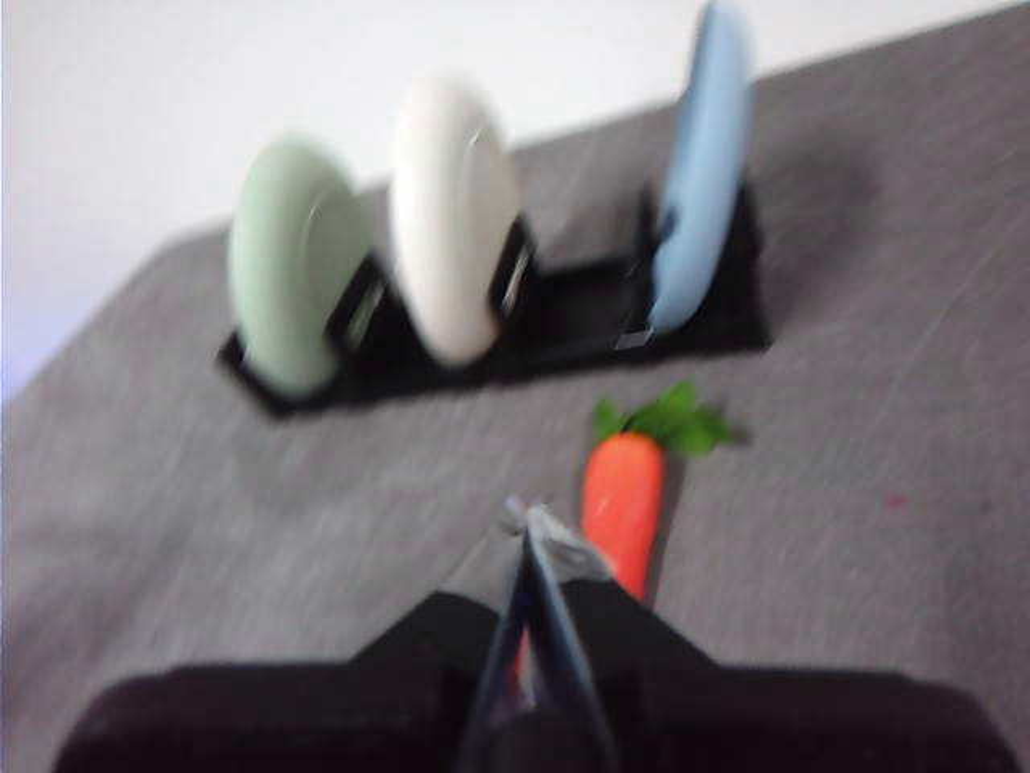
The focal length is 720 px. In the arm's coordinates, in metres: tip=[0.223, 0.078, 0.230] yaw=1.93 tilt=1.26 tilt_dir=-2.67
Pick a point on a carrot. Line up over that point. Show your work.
Carrot: at (623, 475)
Spot straight below the gripper: below the picture
Gap right in the picture ≈ -0.010 m
Gap up in the picture ≈ 0.177 m
Picture right, in the arm's axes = (cos(yaw), sin(yaw)) = (cos(1.93), sin(1.93)) = (-0.352, 0.936)
Picture up, in the arm's axes = (-sin(yaw), cos(yaw)) = (-0.936, -0.352)
Move = gap right × picture right + gap up × picture up = -0.010 × (-0.352, 0.936) + 0.177 × (-0.936, -0.352) = (-0.162, -0.072) m
Goal = tip + move = (0.223, 0.078) + (-0.162, -0.072) = (0.061, 0.006) m
Distance to move = √((-0.162)² + (-0.072)²) = 0.177 m
Lined up already (within 0.02 m)? 0.177 ≥ 0.02, so no
